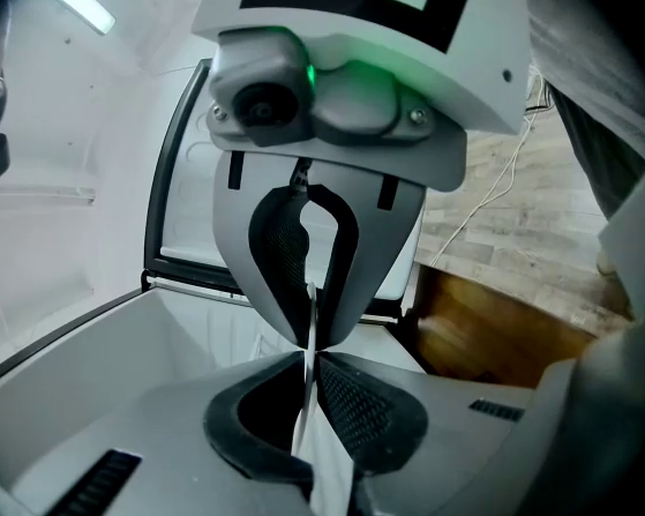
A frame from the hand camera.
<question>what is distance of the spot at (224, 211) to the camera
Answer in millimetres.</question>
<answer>94 millimetres</answer>
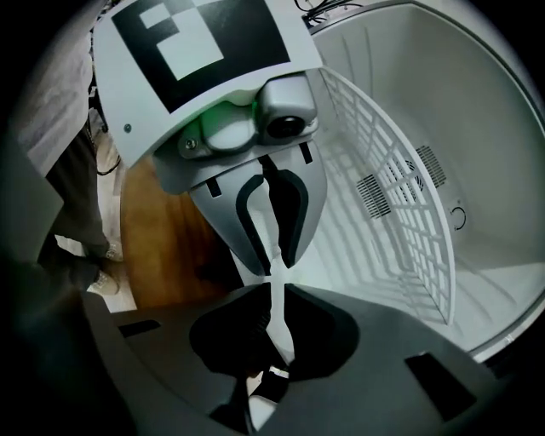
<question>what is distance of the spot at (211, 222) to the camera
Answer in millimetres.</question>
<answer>102 millimetres</answer>
